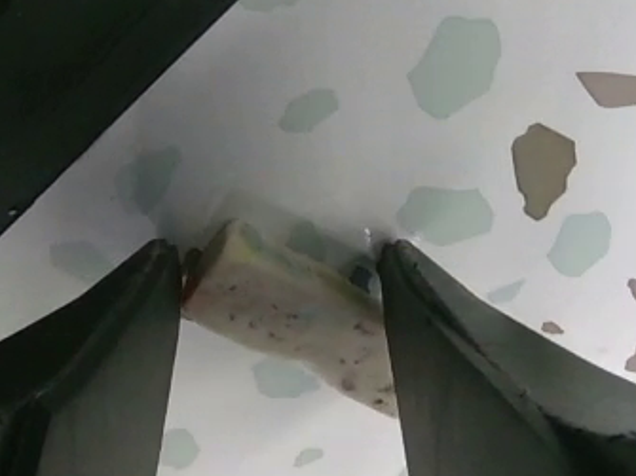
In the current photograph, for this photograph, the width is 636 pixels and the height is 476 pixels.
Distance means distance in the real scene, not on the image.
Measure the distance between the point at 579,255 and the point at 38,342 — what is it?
107 mm

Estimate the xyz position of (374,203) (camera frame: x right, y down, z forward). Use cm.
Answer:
(1.1, -0.7, 14.6)

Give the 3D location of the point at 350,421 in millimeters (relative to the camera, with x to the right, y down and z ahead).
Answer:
(7, 43, 180)

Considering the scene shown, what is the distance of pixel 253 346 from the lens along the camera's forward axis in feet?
0.49

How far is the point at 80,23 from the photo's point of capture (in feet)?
0.36

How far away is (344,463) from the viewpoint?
0.619 ft

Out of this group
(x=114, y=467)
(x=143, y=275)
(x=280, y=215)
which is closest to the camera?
(x=114, y=467)

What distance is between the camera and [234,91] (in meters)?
0.13

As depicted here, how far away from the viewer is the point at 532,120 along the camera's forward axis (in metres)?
0.14

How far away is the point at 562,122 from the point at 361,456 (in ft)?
0.31

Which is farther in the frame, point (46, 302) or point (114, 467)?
point (46, 302)

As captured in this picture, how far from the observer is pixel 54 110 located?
130 mm

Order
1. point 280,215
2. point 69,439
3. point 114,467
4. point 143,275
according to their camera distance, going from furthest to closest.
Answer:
point 280,215
point 143,275
point 114,467
point 69,439

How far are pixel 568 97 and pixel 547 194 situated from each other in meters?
0.02

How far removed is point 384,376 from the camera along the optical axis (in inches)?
6.17

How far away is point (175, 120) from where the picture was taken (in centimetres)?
13.5

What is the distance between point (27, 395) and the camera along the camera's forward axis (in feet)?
0.25

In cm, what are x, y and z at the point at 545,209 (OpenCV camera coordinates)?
(4.4, -0.6, 14.7)

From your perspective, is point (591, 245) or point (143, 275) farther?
point (591, 245)

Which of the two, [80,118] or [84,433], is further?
[80,118]

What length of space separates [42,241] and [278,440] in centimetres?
7.4

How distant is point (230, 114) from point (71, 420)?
7.0cm
